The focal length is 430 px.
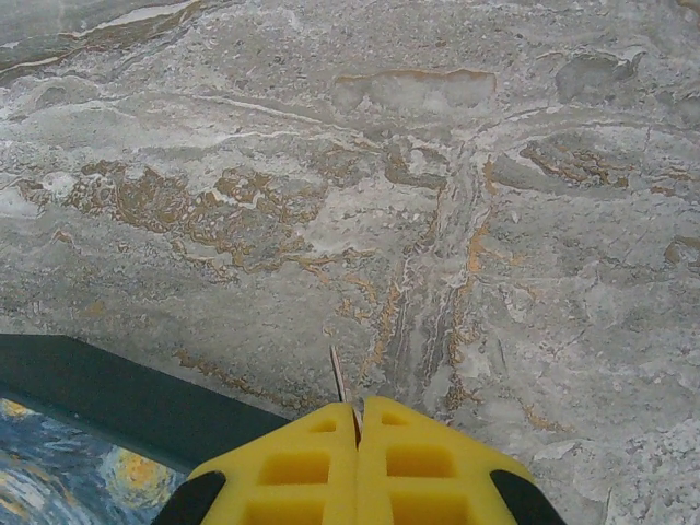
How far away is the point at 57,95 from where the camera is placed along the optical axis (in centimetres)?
21.2

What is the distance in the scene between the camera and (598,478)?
0.477 ft

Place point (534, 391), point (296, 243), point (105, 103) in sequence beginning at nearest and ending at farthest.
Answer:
1. point (534, 391)
2. point (296, 243)
3. point (105, 103)

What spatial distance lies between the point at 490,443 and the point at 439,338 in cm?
4.1

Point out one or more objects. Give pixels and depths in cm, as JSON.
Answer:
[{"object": "thin key", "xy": [338, 377], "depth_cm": 16.3}]

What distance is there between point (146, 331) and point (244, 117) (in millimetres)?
104

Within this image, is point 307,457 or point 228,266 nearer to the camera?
point 307,457

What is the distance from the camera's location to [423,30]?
189mm

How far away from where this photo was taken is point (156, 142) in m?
0.198

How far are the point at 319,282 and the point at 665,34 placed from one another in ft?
0.568

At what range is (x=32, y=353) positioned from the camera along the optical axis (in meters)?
0.149

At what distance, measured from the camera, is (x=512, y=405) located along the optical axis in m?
0.154

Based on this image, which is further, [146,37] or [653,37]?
[146,37]

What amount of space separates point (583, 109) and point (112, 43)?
0.224 meters

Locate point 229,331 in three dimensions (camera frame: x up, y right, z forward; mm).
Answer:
(-28, -50, 175)

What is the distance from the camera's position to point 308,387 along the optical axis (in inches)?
6.54

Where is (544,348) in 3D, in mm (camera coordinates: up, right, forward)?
(-31, 71, 156)

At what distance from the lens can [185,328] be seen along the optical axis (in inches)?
7.02
